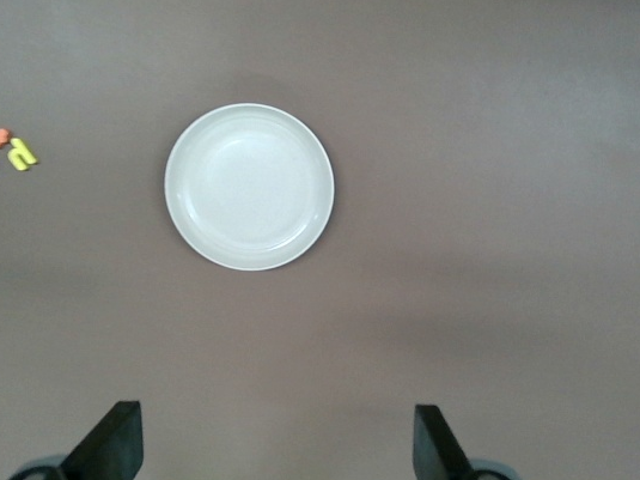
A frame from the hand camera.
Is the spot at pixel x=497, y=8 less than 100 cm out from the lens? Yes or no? Yes
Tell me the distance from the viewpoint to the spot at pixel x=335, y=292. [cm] 60.5
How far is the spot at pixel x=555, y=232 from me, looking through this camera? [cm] 60.8
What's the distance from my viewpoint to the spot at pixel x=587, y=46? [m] 0.560
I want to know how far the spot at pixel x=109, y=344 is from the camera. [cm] 60.3
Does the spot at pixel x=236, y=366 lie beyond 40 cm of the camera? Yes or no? Yes
